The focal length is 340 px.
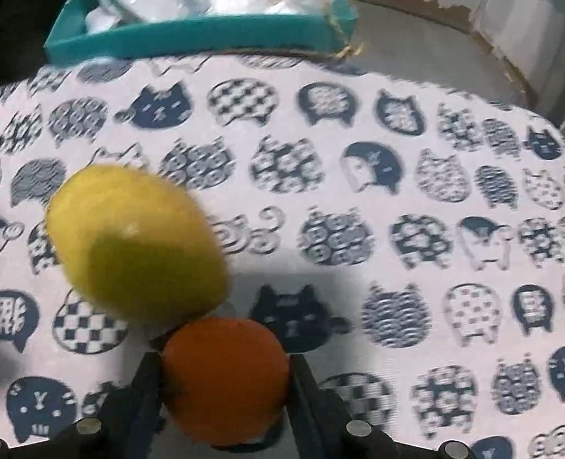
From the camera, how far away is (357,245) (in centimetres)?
18.0

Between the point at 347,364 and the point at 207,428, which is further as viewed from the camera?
the point at 347,364

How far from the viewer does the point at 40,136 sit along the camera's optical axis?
17.8 cm

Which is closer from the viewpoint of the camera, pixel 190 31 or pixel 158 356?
pixel 158 356

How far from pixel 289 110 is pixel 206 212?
8.4 centimetres

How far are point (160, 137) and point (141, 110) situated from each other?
2.6 centimetres

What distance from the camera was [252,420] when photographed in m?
0.091

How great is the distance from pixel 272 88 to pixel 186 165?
0.247 ft

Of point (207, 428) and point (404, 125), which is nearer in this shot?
point (207, 428)

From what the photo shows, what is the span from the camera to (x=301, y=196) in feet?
0.618

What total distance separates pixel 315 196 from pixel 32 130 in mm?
189

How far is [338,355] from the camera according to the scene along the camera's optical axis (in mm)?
151

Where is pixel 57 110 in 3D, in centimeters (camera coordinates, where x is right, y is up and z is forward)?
(-14.5, 8.7, 18.3)

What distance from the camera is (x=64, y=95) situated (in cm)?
18.7

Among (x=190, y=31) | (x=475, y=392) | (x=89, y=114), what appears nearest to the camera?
(x=475, y=392)

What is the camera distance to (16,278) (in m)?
0.140

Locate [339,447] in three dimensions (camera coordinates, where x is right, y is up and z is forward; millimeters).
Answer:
(15, -49, 66)

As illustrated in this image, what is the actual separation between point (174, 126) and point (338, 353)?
6.18 inches

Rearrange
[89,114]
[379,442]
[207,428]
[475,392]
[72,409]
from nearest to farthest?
[379,442] → [207,428] → [72,409] → [475,392] → [89,114]

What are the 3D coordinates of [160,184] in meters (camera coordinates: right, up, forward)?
(-0.046, 0.018, 0.123)

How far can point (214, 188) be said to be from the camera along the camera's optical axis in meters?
0.183

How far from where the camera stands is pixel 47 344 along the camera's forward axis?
0.130m

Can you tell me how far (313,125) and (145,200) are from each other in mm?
124
